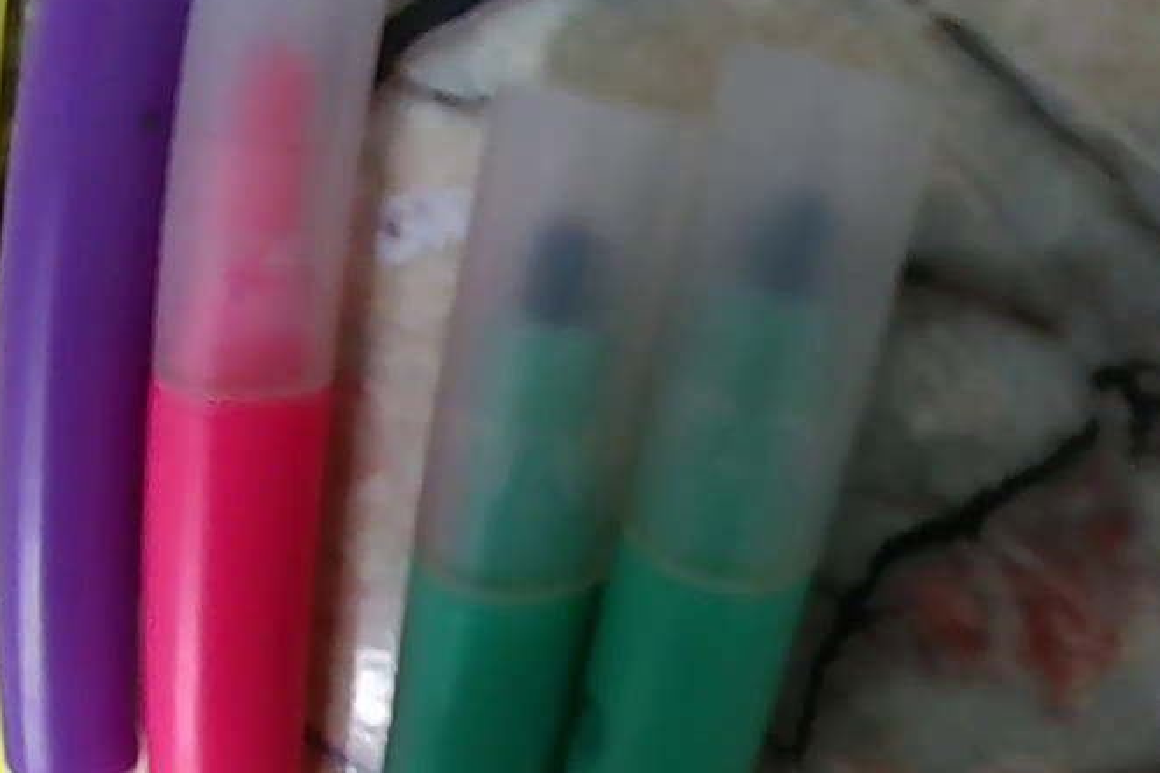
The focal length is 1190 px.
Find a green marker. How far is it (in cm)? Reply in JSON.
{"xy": [812, 174], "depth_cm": 7.7}
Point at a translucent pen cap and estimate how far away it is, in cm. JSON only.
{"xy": [290, 0], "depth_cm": 7.7}
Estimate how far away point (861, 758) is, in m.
0.097
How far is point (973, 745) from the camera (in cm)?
9.5
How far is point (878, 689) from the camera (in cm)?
9.5
